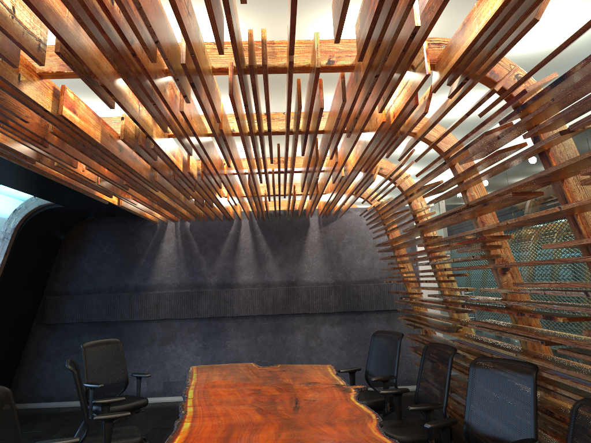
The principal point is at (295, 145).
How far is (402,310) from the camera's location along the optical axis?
7.20m

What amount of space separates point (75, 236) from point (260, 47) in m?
7.25

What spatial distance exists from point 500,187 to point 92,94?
4758mm

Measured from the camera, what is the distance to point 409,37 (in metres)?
2.36

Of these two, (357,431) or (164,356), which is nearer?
(357,431)

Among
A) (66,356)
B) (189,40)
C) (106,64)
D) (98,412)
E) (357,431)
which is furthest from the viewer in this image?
(66,356)

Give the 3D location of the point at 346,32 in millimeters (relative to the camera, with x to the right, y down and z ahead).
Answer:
(369, -822, 3661)

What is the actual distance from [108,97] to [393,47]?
1.69 metres

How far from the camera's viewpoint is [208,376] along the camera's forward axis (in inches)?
227

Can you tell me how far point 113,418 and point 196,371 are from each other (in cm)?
206

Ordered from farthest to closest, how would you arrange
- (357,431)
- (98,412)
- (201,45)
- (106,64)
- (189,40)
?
(98,412) > (357,431) > (106,64) > (201,45) > (189,40)

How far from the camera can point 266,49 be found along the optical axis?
2617 mm

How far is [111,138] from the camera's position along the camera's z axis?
414 centimetres

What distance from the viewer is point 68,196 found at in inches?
266

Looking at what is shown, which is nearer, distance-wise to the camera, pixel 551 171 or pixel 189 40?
pixel 189 40

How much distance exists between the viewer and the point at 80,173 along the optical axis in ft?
16.1

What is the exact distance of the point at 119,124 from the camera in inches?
172

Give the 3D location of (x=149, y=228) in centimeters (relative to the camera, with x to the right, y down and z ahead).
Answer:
(-259, 148, 901)

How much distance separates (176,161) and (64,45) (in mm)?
2448

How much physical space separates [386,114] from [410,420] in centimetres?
285

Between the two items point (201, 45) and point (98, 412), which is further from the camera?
point (98, 412)

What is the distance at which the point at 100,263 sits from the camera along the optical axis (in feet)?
29.0

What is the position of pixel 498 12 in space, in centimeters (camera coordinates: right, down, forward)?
(88, -57, 219)
